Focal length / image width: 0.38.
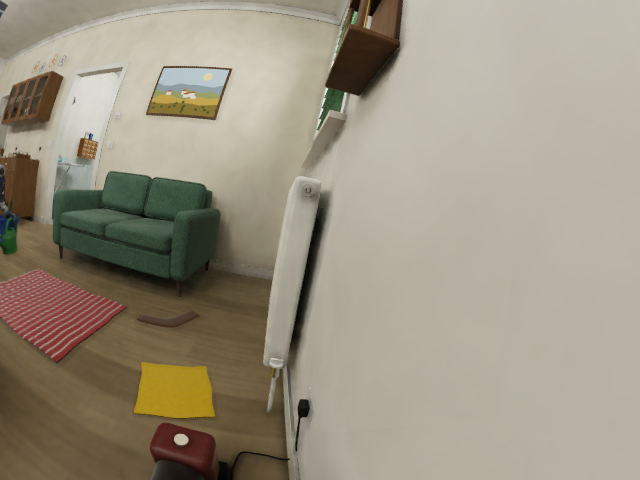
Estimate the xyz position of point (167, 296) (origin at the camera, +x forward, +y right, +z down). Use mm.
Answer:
(1444, -1059, 392)

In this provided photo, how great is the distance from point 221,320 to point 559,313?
1.553 meters

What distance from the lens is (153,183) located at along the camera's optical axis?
181.6 cm

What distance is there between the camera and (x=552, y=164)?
0.091 m

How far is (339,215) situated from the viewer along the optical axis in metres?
0.587

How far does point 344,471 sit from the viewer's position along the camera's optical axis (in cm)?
24.2

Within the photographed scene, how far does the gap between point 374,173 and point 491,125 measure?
0.256 meters

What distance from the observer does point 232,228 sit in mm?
2245

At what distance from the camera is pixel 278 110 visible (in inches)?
83.89

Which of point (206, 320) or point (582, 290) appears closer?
point (582, 290)

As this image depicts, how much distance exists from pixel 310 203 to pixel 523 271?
0.649 meters

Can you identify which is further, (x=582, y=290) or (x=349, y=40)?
(x=349, y=40)

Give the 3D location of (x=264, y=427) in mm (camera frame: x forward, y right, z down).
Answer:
(679, -198, 668)

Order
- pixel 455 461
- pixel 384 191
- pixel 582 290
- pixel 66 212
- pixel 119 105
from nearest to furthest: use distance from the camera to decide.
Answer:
pixel 582 290 → pixel 455 461 → pixel 384 191 → pixel 66 212 → pixel 119 105

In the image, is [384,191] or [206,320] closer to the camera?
[384,191]

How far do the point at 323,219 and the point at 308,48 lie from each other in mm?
2342

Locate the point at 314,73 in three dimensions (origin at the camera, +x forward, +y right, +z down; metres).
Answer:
(2.113, -0.056, -1.707)

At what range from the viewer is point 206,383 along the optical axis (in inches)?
32.02

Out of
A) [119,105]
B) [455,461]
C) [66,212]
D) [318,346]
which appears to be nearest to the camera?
[455,461]

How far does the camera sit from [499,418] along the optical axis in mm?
89

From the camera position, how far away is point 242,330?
4.353 feet

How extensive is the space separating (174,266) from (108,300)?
1.699 feet

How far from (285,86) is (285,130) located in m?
0.487
